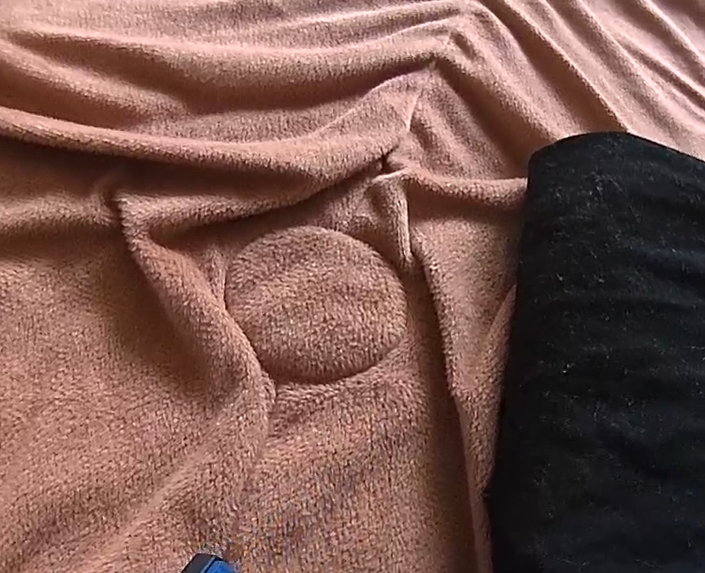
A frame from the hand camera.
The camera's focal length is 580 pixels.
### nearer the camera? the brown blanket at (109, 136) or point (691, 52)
The brown blanket at (109, 136) is closest.

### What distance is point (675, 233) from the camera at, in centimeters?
Depth: 15.3 cm.

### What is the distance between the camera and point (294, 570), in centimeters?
The depth is 13.3 cm.

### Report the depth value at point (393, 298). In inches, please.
Approximately 6.8 in.

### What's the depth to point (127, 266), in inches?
Roughly 6.3 in.

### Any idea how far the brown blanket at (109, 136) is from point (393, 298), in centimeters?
My estimate is 10.4 cm.

